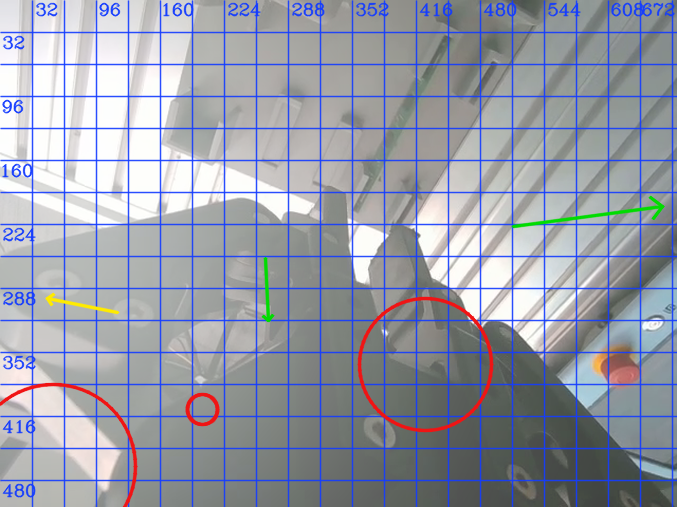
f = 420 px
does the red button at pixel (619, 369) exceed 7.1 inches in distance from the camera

yes

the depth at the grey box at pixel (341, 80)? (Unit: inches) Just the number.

11.7

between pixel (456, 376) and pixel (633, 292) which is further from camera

pixel (633, 292)

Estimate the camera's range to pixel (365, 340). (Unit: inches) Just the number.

3.3

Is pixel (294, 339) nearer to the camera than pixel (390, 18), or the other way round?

pixel (294, 339)

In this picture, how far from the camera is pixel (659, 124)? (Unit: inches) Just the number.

12.2

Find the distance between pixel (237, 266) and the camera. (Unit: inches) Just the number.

4.2

